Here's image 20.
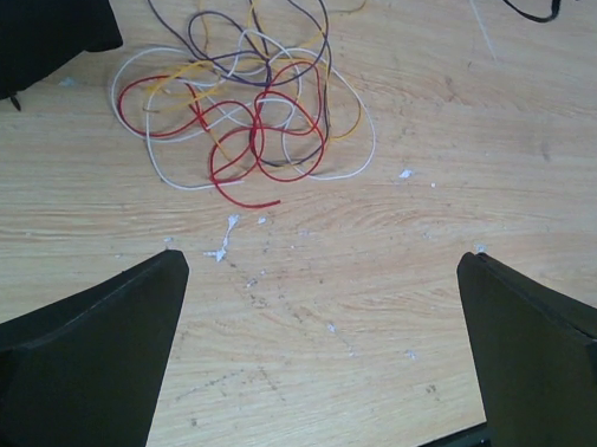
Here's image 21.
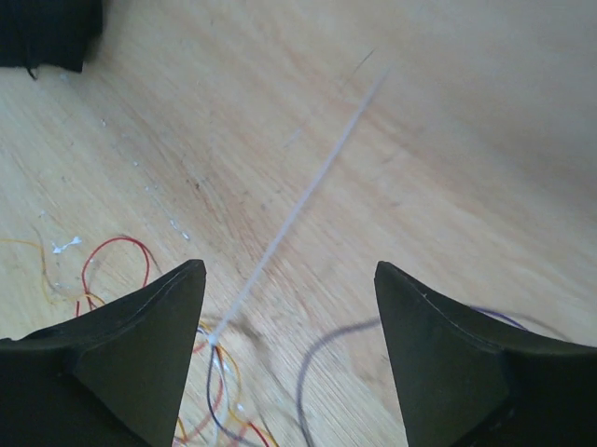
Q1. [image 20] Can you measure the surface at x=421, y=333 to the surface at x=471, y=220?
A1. It comes to 0.135 metres.

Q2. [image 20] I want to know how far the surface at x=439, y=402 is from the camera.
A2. Depth: 0.428 metres.

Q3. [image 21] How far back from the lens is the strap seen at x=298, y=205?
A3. Around 0.259 metres.

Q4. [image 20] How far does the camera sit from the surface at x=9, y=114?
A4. It's roughly 0.311 metres from the lens.

